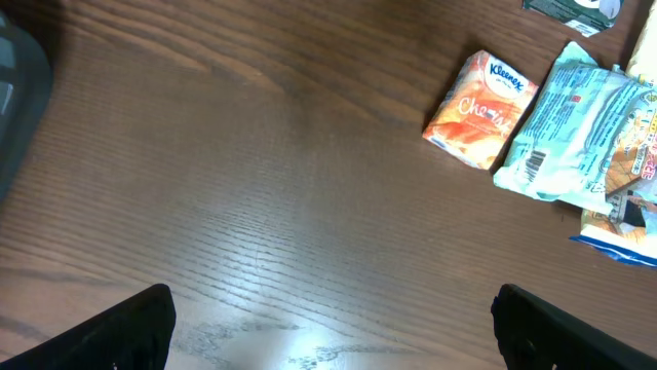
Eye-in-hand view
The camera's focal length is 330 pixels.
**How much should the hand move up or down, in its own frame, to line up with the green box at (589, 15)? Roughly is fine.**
8 cm up

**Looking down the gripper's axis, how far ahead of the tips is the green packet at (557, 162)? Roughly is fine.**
15 cm

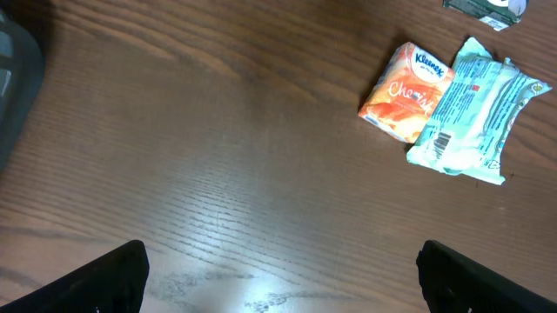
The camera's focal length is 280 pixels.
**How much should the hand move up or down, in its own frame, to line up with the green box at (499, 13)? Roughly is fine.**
8 cm up

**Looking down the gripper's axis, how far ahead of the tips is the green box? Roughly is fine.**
21 cm

